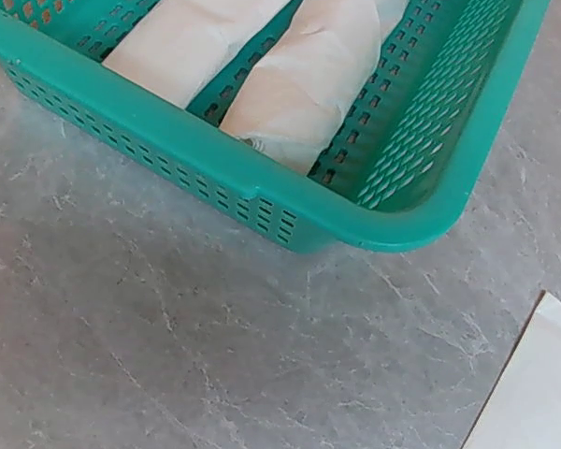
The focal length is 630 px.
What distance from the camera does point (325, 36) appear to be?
1.047 feet

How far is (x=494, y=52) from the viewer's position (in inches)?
10.02

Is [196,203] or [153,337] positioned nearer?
[153,337]

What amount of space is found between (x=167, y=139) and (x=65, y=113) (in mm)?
125

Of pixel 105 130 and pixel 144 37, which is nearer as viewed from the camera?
pixel 105 130

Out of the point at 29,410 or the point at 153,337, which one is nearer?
the point at 29,410

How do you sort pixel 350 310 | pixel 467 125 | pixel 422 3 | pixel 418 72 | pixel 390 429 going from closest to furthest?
pixel 467 125 → pixel 390 429 → pixel 350 310 → pixel 418 72 → pixel 422 3

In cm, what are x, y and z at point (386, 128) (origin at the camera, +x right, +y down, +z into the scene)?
(5.7, -5.2, 33.7)

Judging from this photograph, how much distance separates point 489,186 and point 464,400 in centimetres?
12.6

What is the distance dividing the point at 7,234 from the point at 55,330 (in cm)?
5.5

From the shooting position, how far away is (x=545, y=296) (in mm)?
319

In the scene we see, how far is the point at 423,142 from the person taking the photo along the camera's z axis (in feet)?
0.844

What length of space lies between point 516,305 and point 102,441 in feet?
0.717

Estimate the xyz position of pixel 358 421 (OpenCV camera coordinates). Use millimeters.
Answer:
(34, 89, 274)

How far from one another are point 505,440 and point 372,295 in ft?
0.321

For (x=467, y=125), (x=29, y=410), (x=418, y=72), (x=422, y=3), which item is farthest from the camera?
(x=422, y=3)

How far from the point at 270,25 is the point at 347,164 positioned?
0.102 meters

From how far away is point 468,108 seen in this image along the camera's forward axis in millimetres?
233

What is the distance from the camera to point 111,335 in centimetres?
27.2

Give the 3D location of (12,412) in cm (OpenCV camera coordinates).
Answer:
(-12.0, 8.0, 24.8)

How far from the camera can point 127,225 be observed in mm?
296

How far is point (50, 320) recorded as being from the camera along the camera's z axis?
0.884 ft

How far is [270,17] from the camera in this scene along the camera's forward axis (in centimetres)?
34.9
